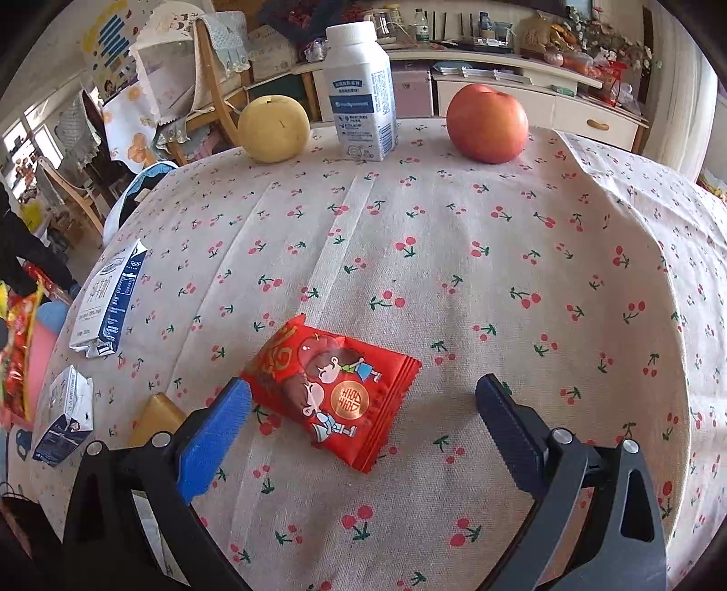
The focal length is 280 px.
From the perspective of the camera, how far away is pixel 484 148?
0.648ft

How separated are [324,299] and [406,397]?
7.2 centimetres

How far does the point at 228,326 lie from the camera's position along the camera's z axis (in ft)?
0.523

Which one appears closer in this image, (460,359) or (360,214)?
(460,359)

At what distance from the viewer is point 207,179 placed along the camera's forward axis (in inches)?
11.75

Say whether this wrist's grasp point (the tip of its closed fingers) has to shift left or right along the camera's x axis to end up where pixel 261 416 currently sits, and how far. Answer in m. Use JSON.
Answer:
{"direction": "left", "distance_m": 0.053}

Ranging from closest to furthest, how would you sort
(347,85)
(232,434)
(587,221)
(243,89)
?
(232,434), (587,221), (347,85), (243,89)

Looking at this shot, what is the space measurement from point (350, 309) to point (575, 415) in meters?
0.131

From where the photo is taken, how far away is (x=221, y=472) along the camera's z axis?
10.9 centimetres

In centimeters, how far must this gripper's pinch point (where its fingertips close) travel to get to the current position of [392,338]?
2.4

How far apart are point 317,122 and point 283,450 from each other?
4.790ft

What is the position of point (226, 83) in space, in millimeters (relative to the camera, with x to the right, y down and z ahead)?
(-664, -1041, 914)

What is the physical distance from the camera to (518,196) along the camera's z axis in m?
0.181

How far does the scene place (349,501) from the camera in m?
0.097

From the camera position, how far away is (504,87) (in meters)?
0.824

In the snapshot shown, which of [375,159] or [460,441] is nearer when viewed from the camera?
[460,441]

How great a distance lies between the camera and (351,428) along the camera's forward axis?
0.347ft

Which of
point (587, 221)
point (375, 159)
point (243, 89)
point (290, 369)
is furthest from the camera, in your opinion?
point (243, 89)

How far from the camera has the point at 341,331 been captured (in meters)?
0.145

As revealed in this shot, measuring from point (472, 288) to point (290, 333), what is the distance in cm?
9.8

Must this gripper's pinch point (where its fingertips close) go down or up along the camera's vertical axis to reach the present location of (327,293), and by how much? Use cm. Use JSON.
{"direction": "up", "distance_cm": 4.1}

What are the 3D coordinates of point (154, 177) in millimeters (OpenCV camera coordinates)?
(-441, -258, 418)

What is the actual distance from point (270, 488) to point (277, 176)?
26.5cm

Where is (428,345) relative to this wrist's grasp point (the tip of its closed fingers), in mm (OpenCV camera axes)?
(30, -15, 4)

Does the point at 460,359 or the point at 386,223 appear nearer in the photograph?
the point at 460,359

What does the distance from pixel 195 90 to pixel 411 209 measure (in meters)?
1.357

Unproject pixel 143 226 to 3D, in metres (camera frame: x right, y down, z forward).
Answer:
(-0.293, -0.099, 0.274)
